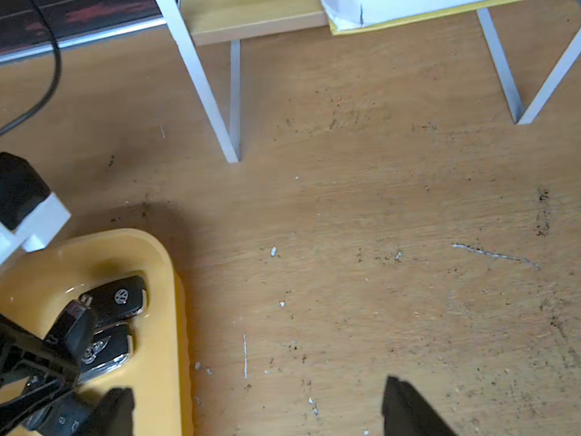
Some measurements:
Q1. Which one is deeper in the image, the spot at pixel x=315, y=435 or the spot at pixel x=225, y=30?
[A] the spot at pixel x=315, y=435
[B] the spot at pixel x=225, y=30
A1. [A]

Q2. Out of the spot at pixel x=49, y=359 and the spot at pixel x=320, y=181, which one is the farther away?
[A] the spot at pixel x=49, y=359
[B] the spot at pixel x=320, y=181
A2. [B]

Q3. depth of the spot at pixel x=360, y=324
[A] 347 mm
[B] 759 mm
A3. [A]

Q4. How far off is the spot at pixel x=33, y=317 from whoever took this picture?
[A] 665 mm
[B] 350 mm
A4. [B]

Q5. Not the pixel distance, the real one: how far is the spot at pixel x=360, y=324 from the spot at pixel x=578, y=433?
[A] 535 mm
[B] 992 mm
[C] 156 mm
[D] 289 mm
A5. [C]

